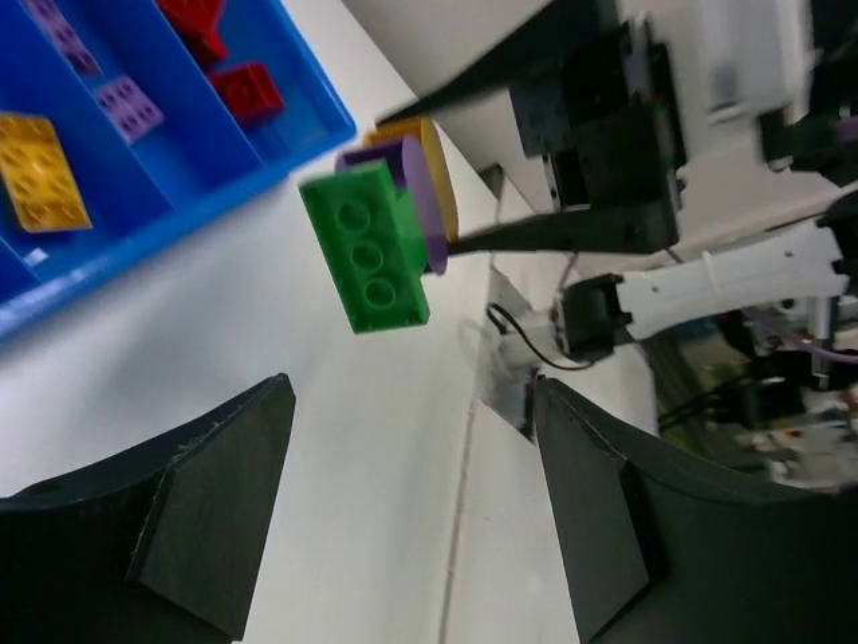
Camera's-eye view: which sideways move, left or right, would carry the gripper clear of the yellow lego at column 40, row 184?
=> Right
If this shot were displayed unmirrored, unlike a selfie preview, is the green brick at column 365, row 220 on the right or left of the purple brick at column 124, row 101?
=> Right
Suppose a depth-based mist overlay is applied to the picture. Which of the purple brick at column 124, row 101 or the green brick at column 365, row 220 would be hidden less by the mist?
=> The green brick
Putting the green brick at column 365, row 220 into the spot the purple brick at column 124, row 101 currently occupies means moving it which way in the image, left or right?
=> Left
